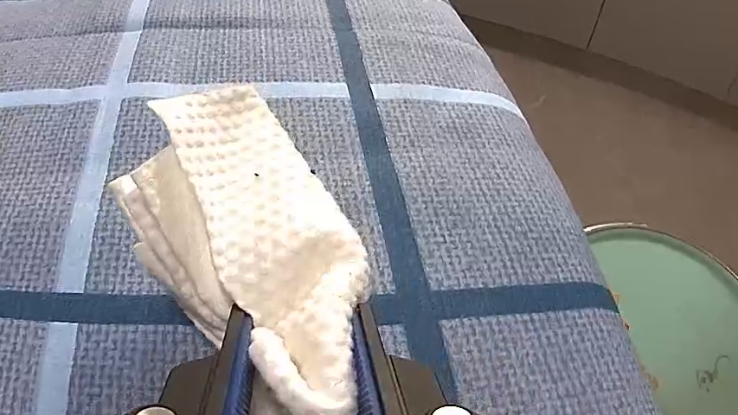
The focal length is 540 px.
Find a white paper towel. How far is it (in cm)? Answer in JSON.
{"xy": [268, 217], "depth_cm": 12.5}
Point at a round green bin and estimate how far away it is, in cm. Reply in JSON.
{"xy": [692, 383], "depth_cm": 31.0}
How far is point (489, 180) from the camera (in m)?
0.189
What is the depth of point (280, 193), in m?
0.130
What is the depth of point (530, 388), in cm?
13.1
